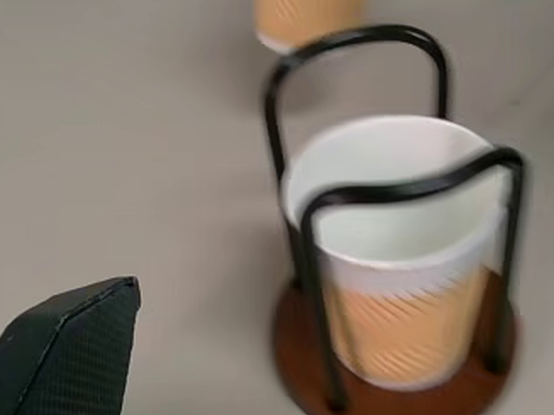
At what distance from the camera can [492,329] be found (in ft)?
0.858

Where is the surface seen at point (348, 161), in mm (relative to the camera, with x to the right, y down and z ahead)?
(26, -17, 246)

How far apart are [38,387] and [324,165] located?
18.2 centimetres

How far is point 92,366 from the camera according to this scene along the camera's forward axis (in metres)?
0.084

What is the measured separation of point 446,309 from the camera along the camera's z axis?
226 mm

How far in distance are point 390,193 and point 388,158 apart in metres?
0.056

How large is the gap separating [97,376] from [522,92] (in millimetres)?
357

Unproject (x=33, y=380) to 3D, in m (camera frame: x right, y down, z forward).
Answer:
(-0.025, 0.018, 0.069)

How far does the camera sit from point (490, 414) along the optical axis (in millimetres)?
260

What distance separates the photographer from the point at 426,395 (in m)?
0.261

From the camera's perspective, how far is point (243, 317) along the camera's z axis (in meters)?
0.300

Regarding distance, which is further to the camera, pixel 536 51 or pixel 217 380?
pixel 536 51

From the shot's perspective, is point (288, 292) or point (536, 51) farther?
point (536, 51)

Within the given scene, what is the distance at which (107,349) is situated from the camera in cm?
9.0

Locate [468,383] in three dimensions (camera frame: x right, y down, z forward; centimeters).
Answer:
(7.5, 6.9, 26.2)

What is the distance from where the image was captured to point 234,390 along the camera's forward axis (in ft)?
0.906

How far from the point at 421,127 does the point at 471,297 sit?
63 mm

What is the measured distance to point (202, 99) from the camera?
0.406m

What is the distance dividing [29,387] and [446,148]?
7.68 inches

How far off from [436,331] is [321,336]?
40mm
